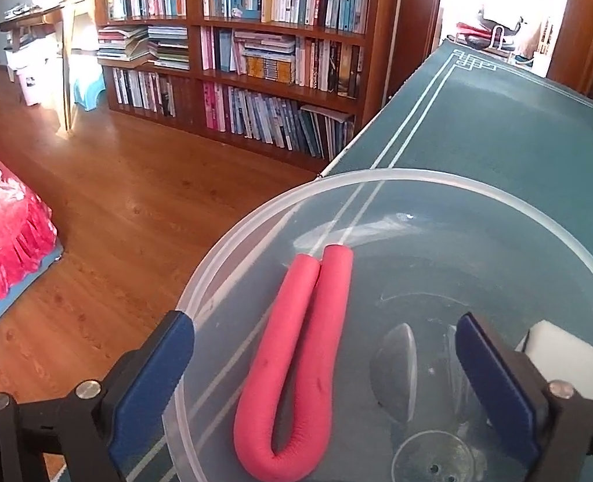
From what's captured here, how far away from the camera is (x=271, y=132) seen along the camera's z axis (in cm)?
147.8

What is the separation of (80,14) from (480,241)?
2.31 meters

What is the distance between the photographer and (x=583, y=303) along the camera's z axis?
14.8cm

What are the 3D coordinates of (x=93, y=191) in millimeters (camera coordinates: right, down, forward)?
(-872, -193, 1335)

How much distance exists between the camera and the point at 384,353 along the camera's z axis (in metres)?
0.16

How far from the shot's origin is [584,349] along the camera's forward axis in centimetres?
12.2

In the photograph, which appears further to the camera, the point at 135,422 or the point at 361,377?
the point at 361,377

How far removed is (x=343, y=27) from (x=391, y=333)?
118.4 centimetres

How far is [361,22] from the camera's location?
1.01 m

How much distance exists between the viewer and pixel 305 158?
4.797ft

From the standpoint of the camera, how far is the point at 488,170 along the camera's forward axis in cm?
26.1

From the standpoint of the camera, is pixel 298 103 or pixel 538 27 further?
pixel 538 27

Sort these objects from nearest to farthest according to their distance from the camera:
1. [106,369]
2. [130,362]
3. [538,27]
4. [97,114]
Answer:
1. [130,362]
2. [106,369]
3. [97,114]
4. [538,27]

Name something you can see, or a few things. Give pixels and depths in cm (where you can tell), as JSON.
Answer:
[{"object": "clear plastic bowl", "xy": [446, 182]}, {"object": "white sponge block", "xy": [572, 358], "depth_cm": 12.0}, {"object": "bookshelf", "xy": [244, 24], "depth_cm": 117.6}, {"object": "pink foam tube", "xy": [299, 366], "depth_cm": 14.4}, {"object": "teal table mat", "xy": [534, 134], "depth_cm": 30.7}]

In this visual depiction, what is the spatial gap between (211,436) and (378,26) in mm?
1166

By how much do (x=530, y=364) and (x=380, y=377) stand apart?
0.09 m

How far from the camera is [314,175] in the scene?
1.43 metres

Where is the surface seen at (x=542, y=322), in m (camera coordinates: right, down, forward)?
(0.114, 0.041, 0.135)
